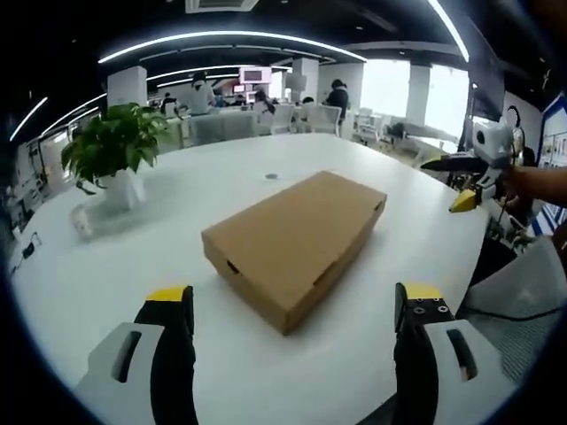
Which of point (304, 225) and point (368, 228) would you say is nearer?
point (304, 225)

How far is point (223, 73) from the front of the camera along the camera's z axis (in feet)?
16.808

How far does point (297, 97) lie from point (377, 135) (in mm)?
2044

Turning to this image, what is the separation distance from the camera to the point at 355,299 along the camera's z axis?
0.246 meters

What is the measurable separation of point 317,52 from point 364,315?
664.3 cm

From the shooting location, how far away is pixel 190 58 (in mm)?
3813

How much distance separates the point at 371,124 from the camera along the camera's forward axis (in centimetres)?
404.1

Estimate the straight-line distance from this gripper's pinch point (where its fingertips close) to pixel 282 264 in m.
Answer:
0.071

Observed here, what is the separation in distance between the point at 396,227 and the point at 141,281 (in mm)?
544

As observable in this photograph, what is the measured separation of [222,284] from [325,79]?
7.230m

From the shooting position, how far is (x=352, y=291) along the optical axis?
259 millimetres

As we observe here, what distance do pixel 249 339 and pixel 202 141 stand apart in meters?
1.159

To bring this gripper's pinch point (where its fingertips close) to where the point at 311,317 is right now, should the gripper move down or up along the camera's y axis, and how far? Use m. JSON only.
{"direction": "down", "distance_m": 0.103}

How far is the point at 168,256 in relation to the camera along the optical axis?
0.294 meters

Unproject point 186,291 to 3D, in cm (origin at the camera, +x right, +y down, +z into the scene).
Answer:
(-6.2, 5.1, 9.1)

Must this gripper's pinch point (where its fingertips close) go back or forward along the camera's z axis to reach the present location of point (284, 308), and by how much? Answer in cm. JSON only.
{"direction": "forward", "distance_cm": 2.7}

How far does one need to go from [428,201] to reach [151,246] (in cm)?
77.8

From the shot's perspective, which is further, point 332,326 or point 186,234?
point 186,234

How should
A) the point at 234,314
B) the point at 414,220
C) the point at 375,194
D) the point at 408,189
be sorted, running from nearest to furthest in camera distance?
the point at 234,314, the point at 375,194, the point at 414,220, the point at 408,189

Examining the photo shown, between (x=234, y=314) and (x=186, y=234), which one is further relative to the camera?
(x=186, y=234)

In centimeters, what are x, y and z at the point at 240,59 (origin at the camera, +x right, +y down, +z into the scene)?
(-175.8, -504.5, 490.7)

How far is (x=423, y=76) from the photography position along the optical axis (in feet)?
10.074

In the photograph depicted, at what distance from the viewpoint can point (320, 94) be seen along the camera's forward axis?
6.026m

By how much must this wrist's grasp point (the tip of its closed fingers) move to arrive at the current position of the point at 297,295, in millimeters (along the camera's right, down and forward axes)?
(8, 34, 39)

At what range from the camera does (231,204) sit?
0.450 m

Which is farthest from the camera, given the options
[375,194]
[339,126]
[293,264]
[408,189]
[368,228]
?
[339,126]

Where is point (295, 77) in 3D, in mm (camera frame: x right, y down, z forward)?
(86, -2632, 3234)
